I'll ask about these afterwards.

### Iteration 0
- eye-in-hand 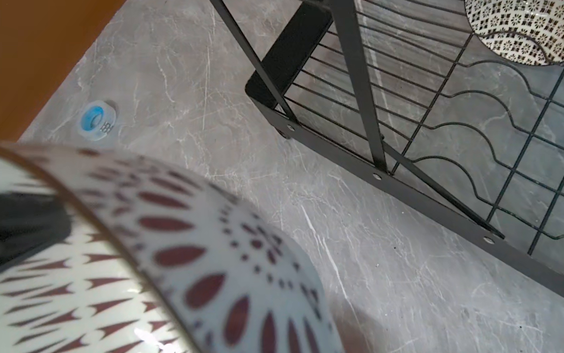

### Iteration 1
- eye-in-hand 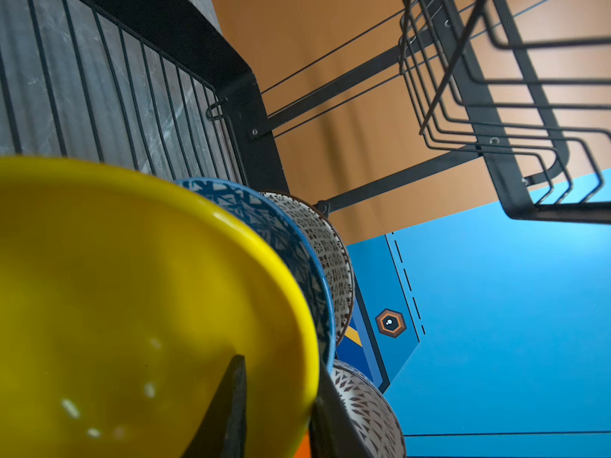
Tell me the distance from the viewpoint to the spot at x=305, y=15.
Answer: The depth is 0.391 metres.
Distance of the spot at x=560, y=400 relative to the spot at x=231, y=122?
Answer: Around 0.567 metres, point to point.
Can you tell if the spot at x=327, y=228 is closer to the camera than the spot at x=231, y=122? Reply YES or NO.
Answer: YES
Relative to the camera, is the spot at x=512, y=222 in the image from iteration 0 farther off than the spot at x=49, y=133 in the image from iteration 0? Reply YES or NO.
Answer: NO
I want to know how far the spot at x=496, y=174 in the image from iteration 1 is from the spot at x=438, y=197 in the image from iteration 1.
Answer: Roughly 0.191 metres.
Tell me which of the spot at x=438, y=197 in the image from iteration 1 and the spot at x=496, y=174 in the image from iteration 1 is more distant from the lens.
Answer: The spot at x=438, y=197 in the image from iteration 1 lies farther out.
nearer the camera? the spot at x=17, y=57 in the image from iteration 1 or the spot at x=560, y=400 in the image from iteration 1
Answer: the spot at x=17, y=57 in the image from iteration 1
